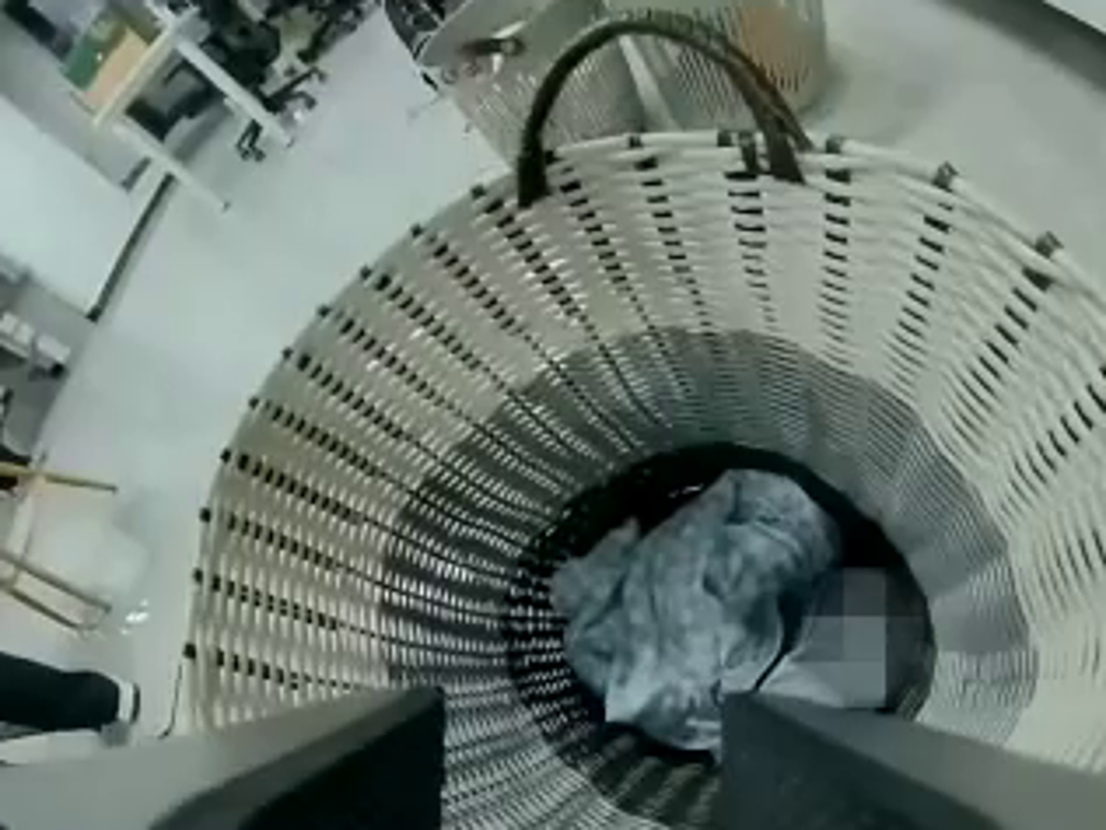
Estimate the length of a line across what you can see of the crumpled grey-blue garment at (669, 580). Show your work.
Actual size ≈ 19.2 cm
Opposite edges: (603, 536), (778, 653)
Size in the image = √((778 - 603)² + (653 - 536)²) = 211 px
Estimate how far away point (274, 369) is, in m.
0.30
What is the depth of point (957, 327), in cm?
18.4
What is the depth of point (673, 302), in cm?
30.5
